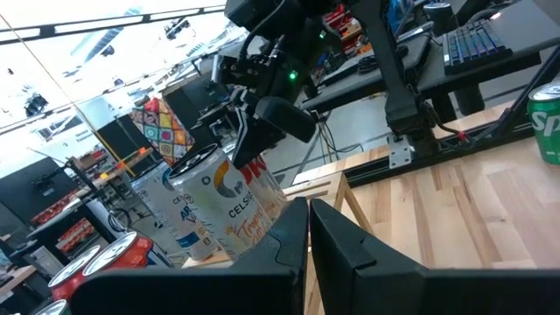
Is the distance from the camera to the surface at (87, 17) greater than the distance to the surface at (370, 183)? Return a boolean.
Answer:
true
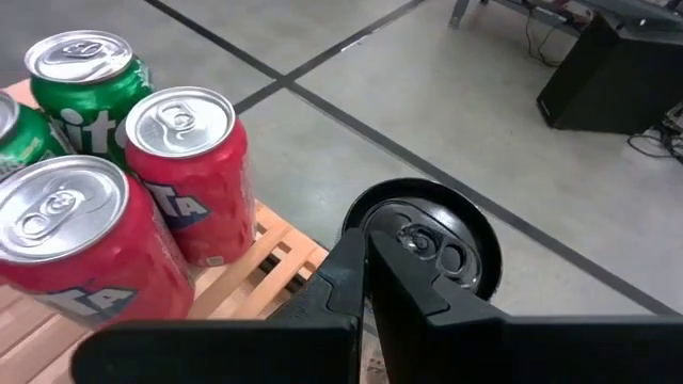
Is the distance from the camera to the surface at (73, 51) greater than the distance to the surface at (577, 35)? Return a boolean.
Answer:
false
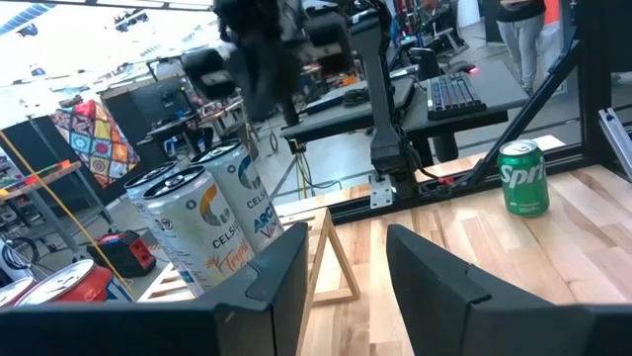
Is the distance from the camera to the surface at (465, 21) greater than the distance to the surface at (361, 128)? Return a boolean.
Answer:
true
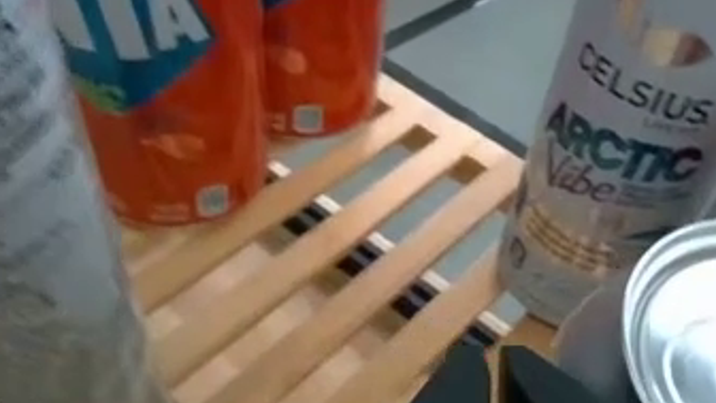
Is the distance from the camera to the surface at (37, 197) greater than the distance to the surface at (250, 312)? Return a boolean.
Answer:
false
